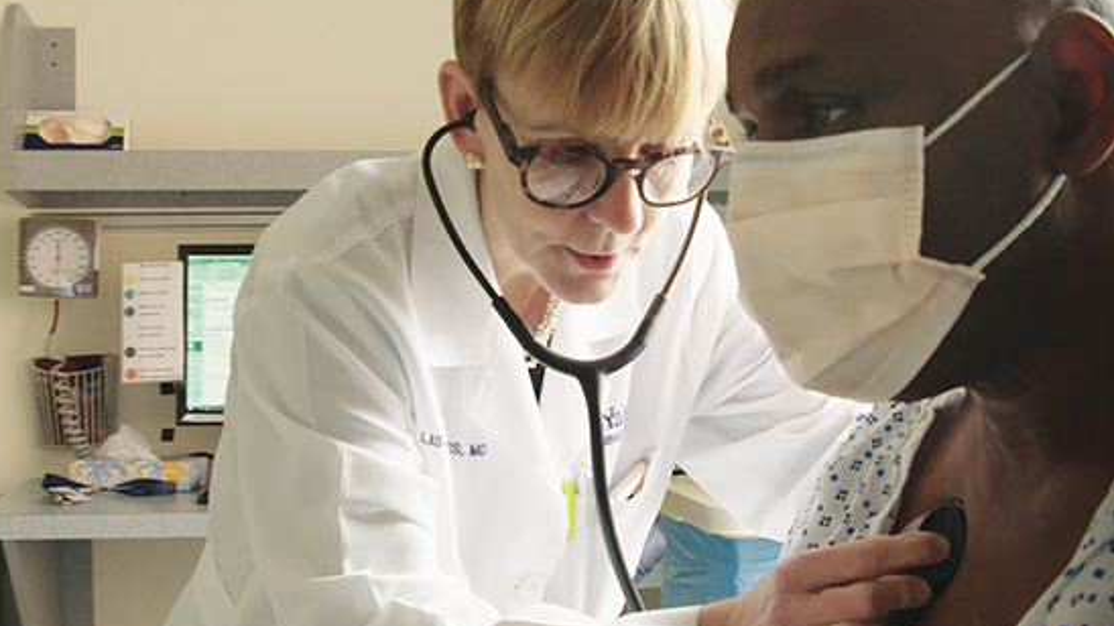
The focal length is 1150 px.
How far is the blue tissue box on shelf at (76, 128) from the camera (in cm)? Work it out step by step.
Endpoints: (23, 130), (130, 132)
Real span ≈ 24.6 cm
Span in the image = √((130 − 23)² + (132 − 130)²) = 107 px
Distance from the camera = focal length × real span ÷ span in the image = 1150 × 24.6 ÷ 107 = 264.4 cm
